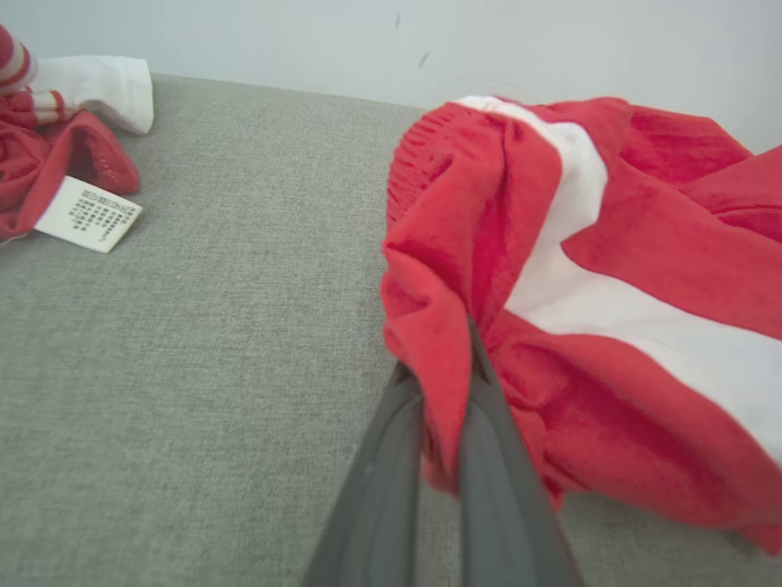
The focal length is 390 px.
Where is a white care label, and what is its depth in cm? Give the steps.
Position in the image: (88, 217)
Edges: (51, 201), (125, 232)
Apparent size = √((125 - 51)² + (232 - 201)²) = 80 px
Real size ≈ 3.0 cm
Distance = focal length × real size / apparent size = 390 × 3.0 / 80 = 14.6 cm
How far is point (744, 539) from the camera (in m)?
0.129
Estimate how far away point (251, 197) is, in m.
0.181
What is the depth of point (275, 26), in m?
0.371
